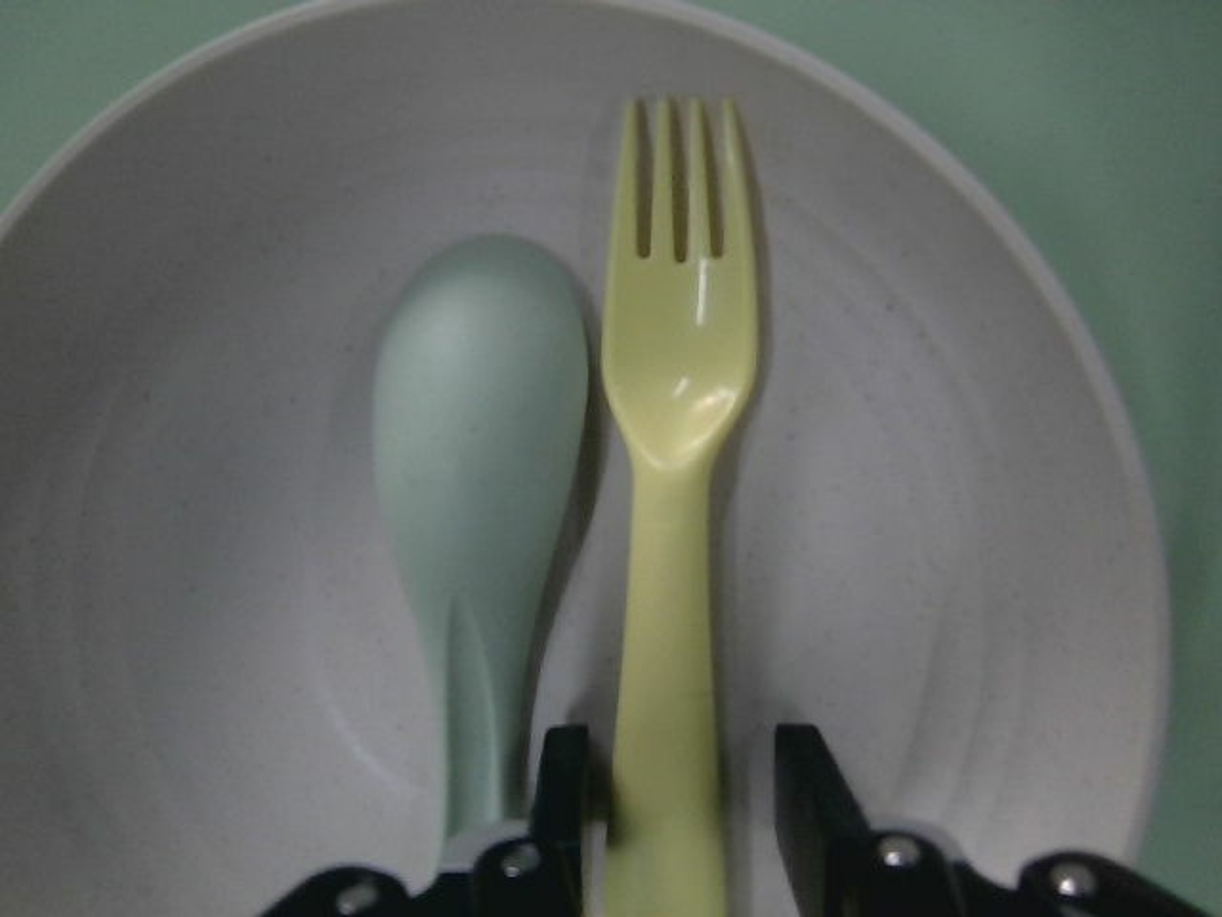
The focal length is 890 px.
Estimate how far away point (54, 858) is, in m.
0.15
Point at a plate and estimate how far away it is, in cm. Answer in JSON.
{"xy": [940, 562], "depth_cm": 14.4}
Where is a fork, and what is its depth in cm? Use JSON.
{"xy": [680, 335], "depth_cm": 14.3}
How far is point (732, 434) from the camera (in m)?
0.15
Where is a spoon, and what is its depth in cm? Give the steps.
Location: (482, 373)
Opposite edges: (440, 744), (497, 235)
Span in the image = √((497 - 440)² + (744 - 235)²) = 512 px
Actual span ≈ 8.8 cm
Distance from the camera = focal length × actual span / span in the image = 890 × 8.8 / 512 = 15.3 cm
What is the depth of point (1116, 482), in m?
0.12
